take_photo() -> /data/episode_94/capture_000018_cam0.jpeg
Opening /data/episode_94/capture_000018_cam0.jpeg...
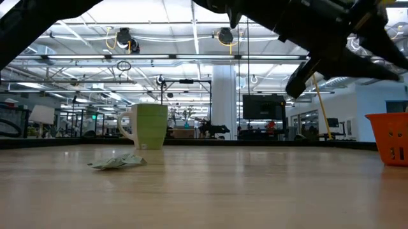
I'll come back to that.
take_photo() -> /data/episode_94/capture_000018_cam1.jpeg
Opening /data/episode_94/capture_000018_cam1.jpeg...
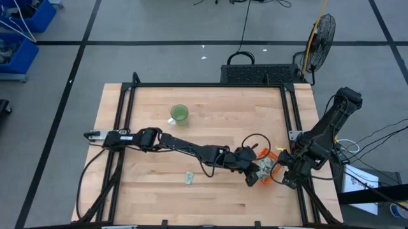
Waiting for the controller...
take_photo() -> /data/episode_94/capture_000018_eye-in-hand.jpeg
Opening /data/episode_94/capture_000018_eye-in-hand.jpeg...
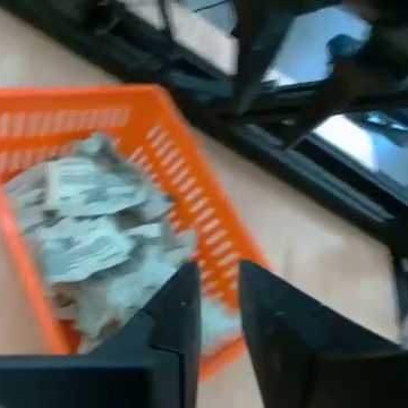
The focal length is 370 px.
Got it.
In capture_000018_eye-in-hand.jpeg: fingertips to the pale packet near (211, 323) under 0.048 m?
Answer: no
